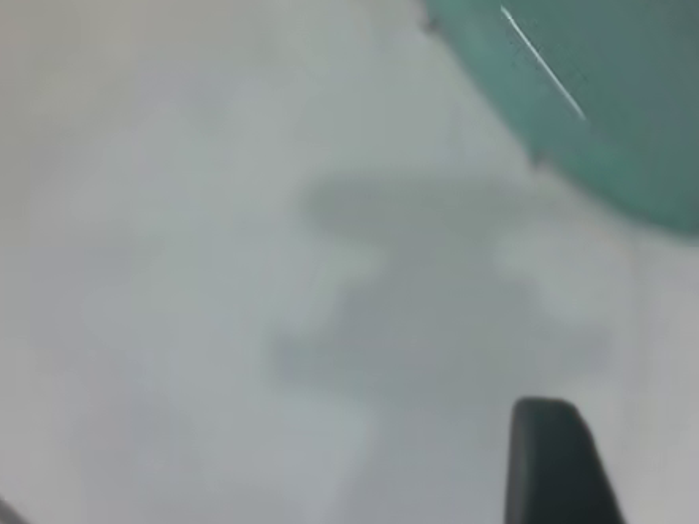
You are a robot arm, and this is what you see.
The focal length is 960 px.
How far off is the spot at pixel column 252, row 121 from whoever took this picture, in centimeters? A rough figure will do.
Around 47 cm.
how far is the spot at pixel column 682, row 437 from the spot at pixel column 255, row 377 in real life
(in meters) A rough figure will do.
Around 0.22 m.
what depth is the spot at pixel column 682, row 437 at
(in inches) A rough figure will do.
About 19 in.
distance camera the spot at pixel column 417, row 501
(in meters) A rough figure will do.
It's about 0.49 m away.
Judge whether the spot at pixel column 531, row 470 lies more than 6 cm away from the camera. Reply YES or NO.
YES.
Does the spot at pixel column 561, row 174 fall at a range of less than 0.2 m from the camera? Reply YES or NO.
NO.
